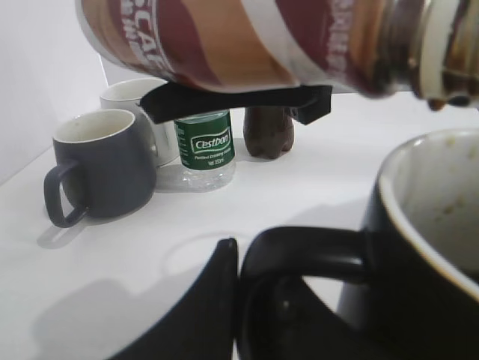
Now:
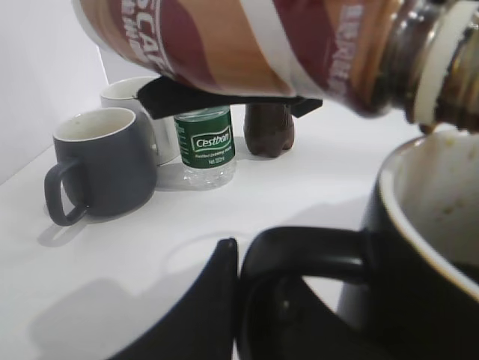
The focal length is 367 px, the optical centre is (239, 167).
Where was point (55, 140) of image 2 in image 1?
[55, 142]
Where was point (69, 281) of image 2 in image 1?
[68, 283]
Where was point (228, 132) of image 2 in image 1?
[228, 133]
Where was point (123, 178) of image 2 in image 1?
[123, 180]
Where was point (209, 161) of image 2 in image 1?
[209, 163]
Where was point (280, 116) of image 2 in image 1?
[279, 118]
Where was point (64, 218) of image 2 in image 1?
[64, 220]
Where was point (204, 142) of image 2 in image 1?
[204, 143]
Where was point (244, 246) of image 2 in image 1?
[244, 246]
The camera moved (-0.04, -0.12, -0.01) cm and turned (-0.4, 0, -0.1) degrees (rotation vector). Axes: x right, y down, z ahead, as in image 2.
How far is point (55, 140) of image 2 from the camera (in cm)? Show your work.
In image 1: (55, 142)
Lens distortion: small
With the camera's turn undone = (55, 142) rotated by (0.4, 0, 0.1) degrees = (55, 139)
Parallax in y = 139 - 140 = -1 px, too small to triangulate
Depth by eye ≈ 33.3 cm
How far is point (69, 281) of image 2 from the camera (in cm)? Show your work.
In image 1: (68, 283)
Lens distortion: small
With the camera's turn undone = (68, 283) rotated by (0.4, 0, 0.1) degrees = (68, 280)
Parallax in x = 68 - 69 = -1 px, too small to triangulate
Depth by eye ≈ 29.4 cm
